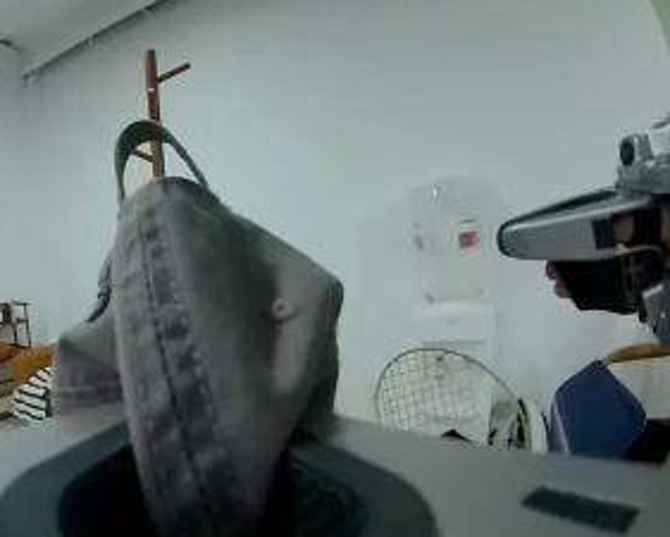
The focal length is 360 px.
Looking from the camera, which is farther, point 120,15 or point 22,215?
point 22,215

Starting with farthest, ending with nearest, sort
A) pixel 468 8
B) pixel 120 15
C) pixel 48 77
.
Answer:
1. pixel 48 77
2. pixel 120 15
3. pixel 468 8

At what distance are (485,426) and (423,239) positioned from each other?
0.769 m

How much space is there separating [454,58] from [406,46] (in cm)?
22.8

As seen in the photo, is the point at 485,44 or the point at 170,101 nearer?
the point at 485,44

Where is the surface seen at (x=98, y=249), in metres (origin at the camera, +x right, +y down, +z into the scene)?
(-1.570, -0.099, 2.071)

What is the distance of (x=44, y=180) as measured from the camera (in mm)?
2128

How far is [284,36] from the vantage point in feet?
5.559

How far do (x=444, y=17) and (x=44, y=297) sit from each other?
327.5 cm

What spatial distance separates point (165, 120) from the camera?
187.4 cm

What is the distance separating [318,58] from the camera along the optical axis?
1.681m

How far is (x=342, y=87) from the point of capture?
1683 mm

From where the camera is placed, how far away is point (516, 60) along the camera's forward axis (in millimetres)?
1528

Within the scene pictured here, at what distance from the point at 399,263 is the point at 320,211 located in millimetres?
442

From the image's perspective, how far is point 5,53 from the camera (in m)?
1.718

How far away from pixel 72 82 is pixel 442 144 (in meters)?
2.586

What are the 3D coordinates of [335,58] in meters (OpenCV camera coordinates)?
(0.055, -1.035, 1.670)

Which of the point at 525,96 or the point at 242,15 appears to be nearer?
the point at 525,96

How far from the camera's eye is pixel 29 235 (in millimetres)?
2161

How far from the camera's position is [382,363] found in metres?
1.802

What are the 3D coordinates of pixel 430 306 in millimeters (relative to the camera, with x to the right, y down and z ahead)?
(384, 153, 1532)

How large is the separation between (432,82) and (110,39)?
7.084 feet

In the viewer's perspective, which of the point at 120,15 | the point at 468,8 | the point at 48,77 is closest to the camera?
the point at 468,8
